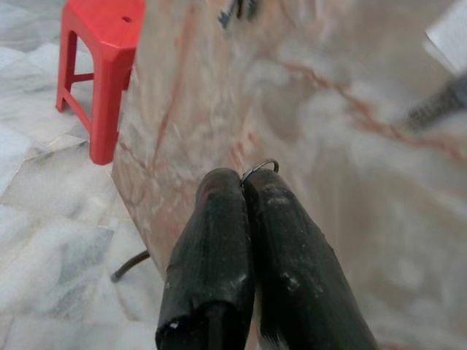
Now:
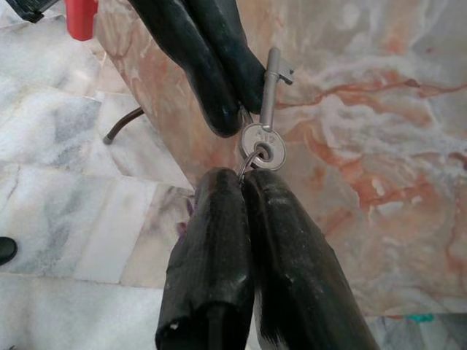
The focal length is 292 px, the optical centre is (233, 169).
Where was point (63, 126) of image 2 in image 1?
[70, 262]
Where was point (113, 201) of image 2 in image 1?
out of view
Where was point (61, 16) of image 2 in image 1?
[85, 142]
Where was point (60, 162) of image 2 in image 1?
[60, 308]
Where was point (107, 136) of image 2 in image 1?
[115, 274]
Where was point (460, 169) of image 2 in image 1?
out of view
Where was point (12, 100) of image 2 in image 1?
[22, 236]
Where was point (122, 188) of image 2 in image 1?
[126, 338]
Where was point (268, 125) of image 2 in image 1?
moved
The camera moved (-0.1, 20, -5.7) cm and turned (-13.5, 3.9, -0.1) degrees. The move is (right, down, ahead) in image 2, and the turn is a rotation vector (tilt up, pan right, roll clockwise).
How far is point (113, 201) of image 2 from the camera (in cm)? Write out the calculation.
In image 1: out of view, so can't triangulate
Depth by eye: about 84.8 cm
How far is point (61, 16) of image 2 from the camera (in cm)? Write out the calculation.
In image 1: (85, 142)
Lens distortion: small
With the camera's turn undone = (85, 142) rotated by (13.5, -3.9, 0.1) degrees = (50, 67)
Shift in y = 67 - 16 = 51 px
Pixels from centre = 67 - 169 = -102 px
Depth = (focal length * move down - pixels from centre * move ahead) / shift = (292 * 20 - (-102) * (-5.7)) / 51 = (5840 - 581.4) / 51 = 5258.6 / 51 = 103.1 cm
